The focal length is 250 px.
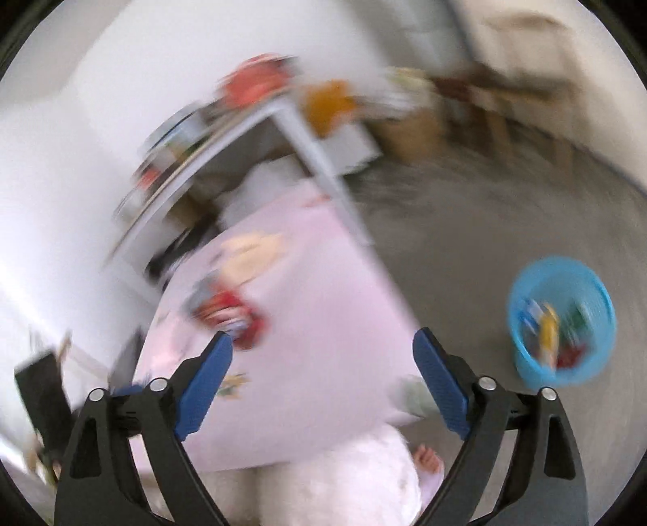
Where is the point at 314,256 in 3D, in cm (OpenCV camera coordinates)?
(-0.9, -1.6, 35.6)

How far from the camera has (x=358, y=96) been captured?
1622 millimetres

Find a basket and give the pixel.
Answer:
(562,320)

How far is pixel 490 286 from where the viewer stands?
0.622 meters

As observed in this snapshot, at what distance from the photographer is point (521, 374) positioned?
16.00 inches

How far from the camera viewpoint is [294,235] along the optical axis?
0.430 metres

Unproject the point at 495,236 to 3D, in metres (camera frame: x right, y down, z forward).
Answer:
(0.612, -0.107, 0.710)

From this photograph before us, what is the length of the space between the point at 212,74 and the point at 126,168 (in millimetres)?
1213

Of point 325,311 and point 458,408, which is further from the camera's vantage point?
point 325,311

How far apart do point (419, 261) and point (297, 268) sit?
2.050ft

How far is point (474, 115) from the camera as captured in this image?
0.886 m

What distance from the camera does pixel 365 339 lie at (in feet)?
0.717

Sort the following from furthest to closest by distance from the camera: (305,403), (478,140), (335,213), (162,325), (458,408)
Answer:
1. (478,140)
2. (162,325)
3. (335,213)
4. (305,403)
5. (458,408)

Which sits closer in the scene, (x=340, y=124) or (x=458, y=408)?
(x=458, y=408)

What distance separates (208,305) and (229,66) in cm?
212.1

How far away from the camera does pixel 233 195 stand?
136.5cm

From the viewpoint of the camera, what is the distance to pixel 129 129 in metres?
1.506
